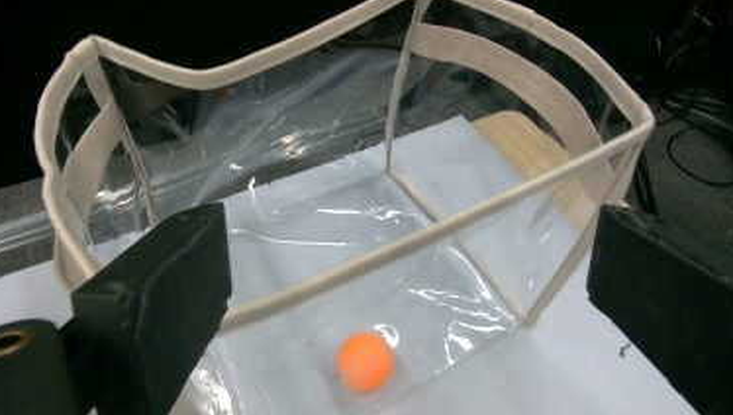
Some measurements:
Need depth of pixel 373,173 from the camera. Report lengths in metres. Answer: 0.447
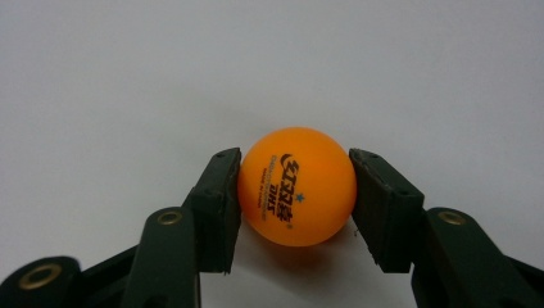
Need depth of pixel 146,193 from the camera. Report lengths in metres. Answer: 0.116
